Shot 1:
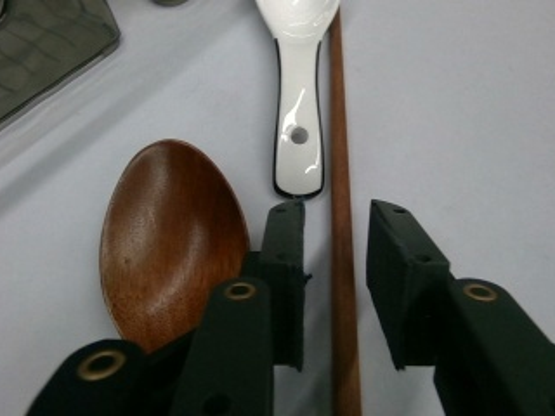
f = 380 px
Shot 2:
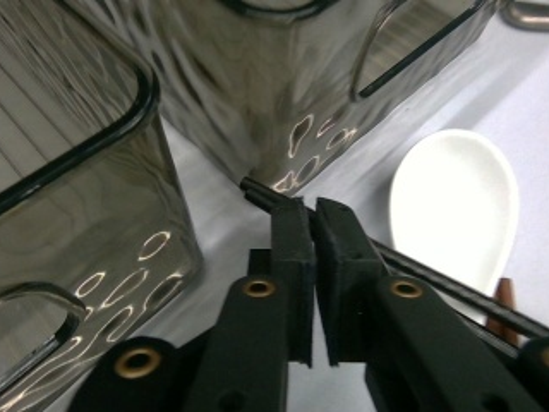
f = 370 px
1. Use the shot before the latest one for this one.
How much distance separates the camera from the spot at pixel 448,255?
11.8 cm or so.
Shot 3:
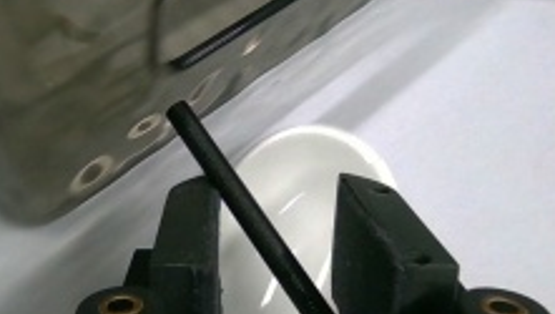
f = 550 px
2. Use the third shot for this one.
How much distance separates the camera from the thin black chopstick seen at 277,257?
About 8.7 cm.
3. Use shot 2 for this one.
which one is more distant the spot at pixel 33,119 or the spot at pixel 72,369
The spot at pixel 33,119 is further.
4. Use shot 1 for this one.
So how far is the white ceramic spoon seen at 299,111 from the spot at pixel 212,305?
Around 8.7 cm.
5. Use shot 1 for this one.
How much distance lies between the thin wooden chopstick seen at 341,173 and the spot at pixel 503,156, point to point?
Roughly 6.5 cm in a straight line.
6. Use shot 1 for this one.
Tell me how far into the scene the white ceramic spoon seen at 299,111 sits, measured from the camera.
It's 13.2 cm away.
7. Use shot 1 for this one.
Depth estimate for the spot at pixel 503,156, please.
13.7 cm.
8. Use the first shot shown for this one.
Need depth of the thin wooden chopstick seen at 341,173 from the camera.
Looks like 12.9 cm.
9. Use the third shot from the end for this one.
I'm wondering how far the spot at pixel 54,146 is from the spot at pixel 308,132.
Around 9.3 cm, point to point.
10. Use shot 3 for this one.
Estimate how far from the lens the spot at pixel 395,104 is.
16.7 cm from the camera.
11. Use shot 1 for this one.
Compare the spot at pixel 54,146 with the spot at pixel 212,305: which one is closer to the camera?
The spot at pixel 212,305 sits closer.
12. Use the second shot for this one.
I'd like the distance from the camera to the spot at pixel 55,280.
It's about 6.7 cm away.
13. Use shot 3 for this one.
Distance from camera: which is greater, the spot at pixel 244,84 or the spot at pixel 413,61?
It's the spot at pixel 413,61.
